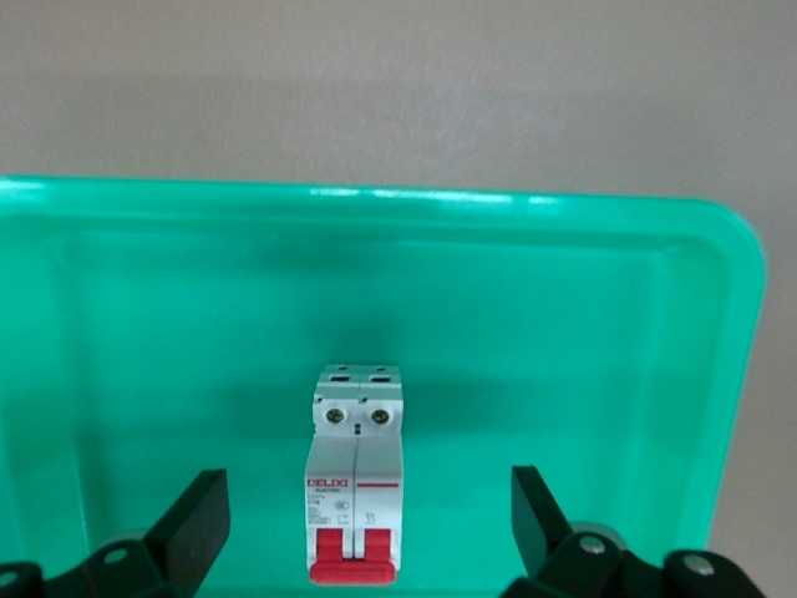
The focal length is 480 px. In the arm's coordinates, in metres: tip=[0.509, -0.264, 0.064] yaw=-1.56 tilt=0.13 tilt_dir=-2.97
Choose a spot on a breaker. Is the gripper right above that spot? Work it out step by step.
Breaker: at (355, 464)
Where the gripper would land: (371, 449)
Offset right in the picture ≈ -0.006 m
Offset up in the picture ≈ -0.004 m
Picture right, in the arm's axes = (cos(yaw), sin(yaw)) = (cos(-1.56), sin(-1.56)) = (0.011, -1.000)
Picture up, in the arm's axes = (-sin(yaw), cos(yaw)) = (1.000, 0.011)
Move = offset right × picture right + offset up × picture up = -0.006 × (0.011, -1.000) + (-0.004) × (1.000, 0.011) = (-0.004, 0.006) m
New position = tip + move = (0.509, -0.264) + (-0.004, 0.006) = (0.505, -0.258) m
Distance to move = √((-0.004)² + 0.006²) = 0.007 m
Lined up (within 0.02 m)? 0.007 < 0.02, so yes
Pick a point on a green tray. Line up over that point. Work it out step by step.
Green tray: at (568, 333)
Where the gripper would land: (371, 449)
Offset right in the picture ≈ 0.093 m
Offset up in the picture ≈ 0.026 m
Picture right, in the arm's axes = (cos(yaw), sin(yaw)) = (cos(-1.56), sin(-1.56)) = (0.011, -1.000)
Picture up, in the arm's axes = (-sin(yaw), cos(yaw)) = (1.000, 0.011)
Move = offset right × picture right + offset up × picture up = 0.093 × (0.011, -1.000) + 0.026 × (1.000, 0.011) = (0.027, -0.093) m
New position = tip + move = (0.509, -0.264) + (0.027, -0.093) = (0.536, -0.357) m
Distance to move = √(0.027² + (-0.093)²) = 0.097 m
Lined up before the move (within 0.02 m)? 0.097 ≥ 0.02, so no
